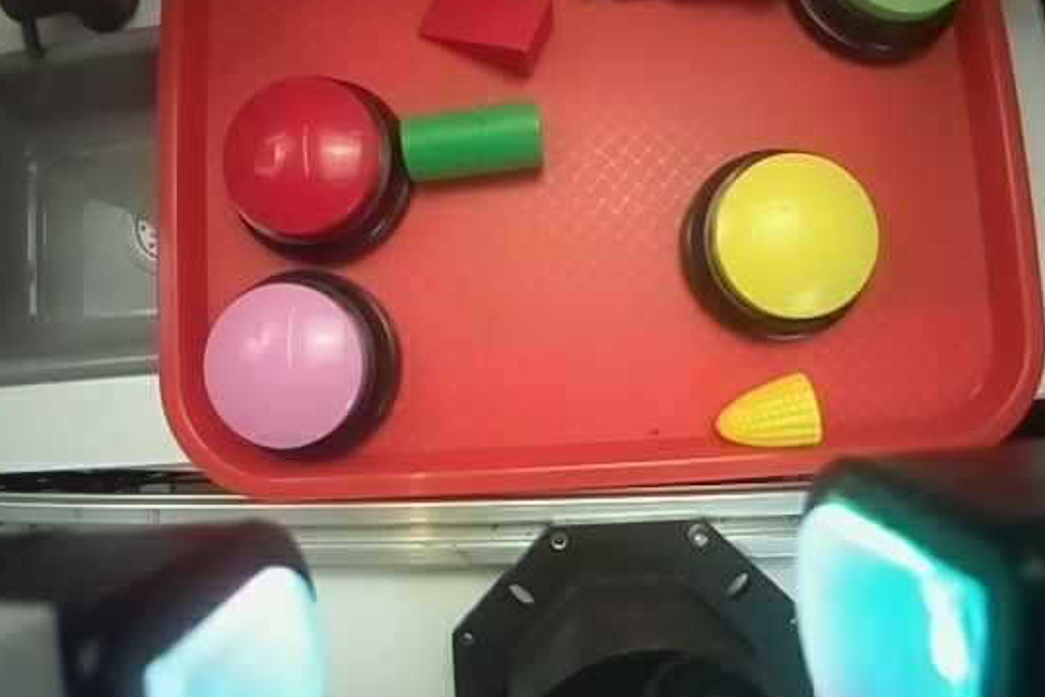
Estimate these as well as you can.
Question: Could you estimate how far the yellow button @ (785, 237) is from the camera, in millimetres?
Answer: 266 millimetres

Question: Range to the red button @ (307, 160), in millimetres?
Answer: 269 millimetres

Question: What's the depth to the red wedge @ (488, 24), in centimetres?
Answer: 28.8 centimetres

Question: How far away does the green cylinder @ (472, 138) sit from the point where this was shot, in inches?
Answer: 10.9 inches

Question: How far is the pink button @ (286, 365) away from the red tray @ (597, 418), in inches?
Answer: 5.4 inches

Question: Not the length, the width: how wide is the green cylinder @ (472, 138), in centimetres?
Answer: 2.8 centimetres

